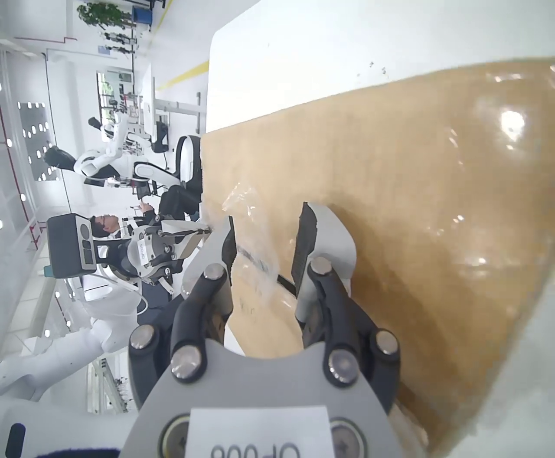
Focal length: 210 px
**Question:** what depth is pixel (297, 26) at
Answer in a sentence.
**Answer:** The camera is separated from pixel (297, 26) by 312 millimeters.

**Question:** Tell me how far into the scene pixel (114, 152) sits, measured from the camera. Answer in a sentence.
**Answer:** The distance between the camera and pixel (114, 152) comes out to 1854 millimeters.

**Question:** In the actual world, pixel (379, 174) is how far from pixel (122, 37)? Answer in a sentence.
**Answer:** Going straight from pixel (379, 174) to pixel (122, 37) covers 7165 millimeters.

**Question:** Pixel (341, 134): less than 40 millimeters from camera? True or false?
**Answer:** False.

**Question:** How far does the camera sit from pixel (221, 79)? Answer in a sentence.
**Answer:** Looking through the camera, pixel (221, 79) is about 583 millimeters away.

